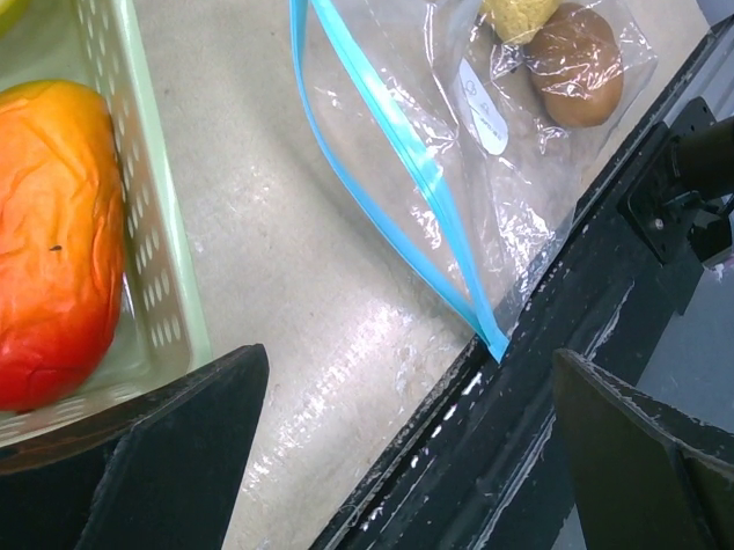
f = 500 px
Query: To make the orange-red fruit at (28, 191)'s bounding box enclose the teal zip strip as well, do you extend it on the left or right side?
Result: right
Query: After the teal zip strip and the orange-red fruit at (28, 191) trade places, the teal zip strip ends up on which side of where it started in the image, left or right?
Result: left
